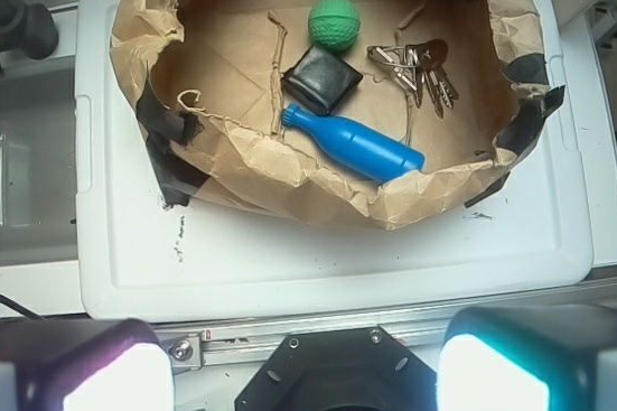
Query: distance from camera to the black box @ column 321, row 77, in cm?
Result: It's 27.9 centimetres away.
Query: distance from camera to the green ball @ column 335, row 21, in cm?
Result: It's 26.9 centimetres away.
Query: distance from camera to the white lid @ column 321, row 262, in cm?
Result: It's 28.8 centimetres away.
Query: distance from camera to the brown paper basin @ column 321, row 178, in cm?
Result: It's 17.7 centimetres away.
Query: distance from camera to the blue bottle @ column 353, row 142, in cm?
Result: It's 27.1 centimetres away.
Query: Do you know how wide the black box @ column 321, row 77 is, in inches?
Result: I'd put it at 1.8 inches.
